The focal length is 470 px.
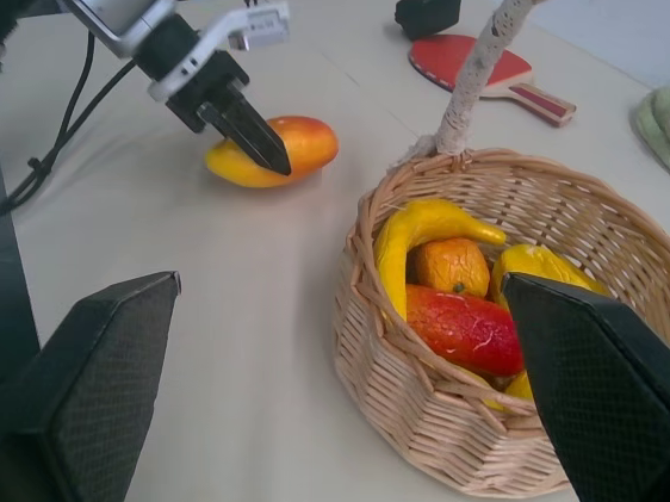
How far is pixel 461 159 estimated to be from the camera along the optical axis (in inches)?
12.04

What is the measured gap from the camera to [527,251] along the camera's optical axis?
30.9 cm

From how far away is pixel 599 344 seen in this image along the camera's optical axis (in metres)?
0.07

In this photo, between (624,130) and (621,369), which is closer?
(621,369)

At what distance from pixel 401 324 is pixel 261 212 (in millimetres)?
207

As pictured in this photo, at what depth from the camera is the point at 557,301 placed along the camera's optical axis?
8.3 cm

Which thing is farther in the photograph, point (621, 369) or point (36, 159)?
point (36, 159)

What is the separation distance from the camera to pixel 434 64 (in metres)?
0.59

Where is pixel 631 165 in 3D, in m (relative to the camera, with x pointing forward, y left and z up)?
(0.507, -0.311, 0.090)

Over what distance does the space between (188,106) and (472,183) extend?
0.20 metres

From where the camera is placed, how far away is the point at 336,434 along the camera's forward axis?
261 mm

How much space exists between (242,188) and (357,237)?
0.18 m

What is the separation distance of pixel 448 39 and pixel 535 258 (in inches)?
17.43

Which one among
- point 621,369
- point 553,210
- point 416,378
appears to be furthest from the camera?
point 553,210

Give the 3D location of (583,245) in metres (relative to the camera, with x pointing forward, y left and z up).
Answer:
(0.327, -0.169, 0.004)

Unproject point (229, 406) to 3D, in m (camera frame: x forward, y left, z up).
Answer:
(0.266, 0.061, -0.089)

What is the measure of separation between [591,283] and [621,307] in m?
0.26

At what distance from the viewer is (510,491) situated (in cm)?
23.1

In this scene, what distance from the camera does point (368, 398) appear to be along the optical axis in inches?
9.63

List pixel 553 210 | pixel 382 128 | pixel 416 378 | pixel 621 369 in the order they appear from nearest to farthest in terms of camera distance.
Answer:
pixel 621 369, pixel 416 378, pixel 553 210, pixel 382 128

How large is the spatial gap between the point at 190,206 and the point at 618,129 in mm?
491

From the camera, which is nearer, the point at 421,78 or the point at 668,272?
the point at 668,272

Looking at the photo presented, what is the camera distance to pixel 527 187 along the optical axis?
32.8 centimetres
